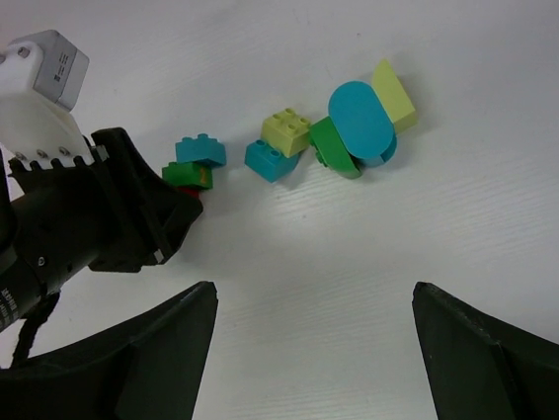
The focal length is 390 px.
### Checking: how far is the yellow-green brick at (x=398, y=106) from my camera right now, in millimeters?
It's about 283 mm away.

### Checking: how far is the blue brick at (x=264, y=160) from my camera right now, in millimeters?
It's about 312 mm away.

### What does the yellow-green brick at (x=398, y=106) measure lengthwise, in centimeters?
My estimate is 5 cm.

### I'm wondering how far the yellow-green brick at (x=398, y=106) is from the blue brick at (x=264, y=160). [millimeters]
Roughly 111 mm.

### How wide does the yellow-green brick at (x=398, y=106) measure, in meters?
0.02 m or so.

